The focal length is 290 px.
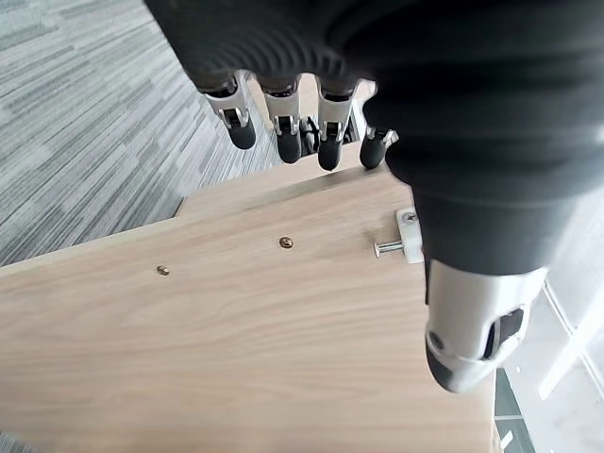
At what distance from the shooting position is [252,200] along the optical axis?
0.621 feet

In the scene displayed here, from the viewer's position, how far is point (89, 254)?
0.726 feet

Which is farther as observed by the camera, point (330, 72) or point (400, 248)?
point (400, 248)

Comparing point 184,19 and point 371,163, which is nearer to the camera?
point 184,19

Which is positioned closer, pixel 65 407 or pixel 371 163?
pixel 371 163

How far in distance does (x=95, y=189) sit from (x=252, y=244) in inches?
30.85

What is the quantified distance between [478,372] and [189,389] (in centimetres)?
32.6

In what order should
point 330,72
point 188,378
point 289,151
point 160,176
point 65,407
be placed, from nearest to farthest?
point 330,72, point 289,151, point 188,378, point 65,407, point 160,176

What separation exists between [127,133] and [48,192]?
33.3cm

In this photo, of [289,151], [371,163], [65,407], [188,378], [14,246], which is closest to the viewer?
[371,163]

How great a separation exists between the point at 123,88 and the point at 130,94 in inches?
1.09

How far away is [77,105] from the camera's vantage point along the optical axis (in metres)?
0.778

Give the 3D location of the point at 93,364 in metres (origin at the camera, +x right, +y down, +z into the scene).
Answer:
(-0.223, 0.129, 0.304)

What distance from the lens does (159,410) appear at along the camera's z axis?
0.350 m

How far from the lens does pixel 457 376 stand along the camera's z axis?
80mm

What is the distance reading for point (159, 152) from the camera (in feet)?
3.359

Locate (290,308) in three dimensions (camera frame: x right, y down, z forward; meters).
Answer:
(-0.015, 0.055, 0.239)

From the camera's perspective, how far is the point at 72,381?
32.6 centimetres

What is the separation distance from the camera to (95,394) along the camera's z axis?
340 mm

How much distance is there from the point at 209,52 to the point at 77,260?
0.221 m

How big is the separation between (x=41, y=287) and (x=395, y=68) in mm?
303

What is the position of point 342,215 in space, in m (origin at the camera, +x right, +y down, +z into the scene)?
(0.020, -0.016, 0.180)

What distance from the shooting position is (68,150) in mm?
731
